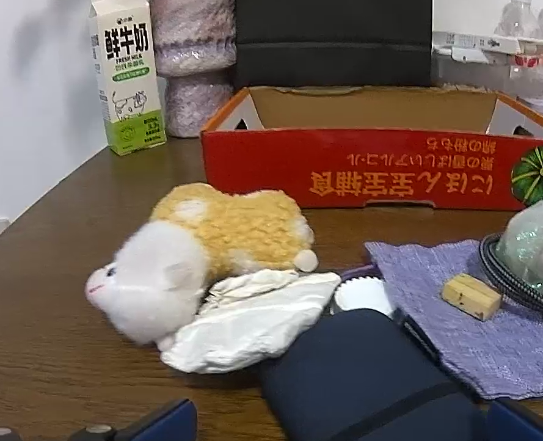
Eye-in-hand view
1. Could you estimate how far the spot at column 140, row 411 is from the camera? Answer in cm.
Around 20.0 centimeters.
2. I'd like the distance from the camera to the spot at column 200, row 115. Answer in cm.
The spot at column 200, row 115 sits about 62.4 centimeters away.
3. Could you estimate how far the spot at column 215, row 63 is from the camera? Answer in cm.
The depth is 58.4 centimeters.
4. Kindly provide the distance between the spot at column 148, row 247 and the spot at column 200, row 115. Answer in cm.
The distance is about 41.6 centimeters.
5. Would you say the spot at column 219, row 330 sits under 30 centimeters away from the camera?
yes
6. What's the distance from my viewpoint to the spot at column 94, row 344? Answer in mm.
Depth: 248 millimeters.
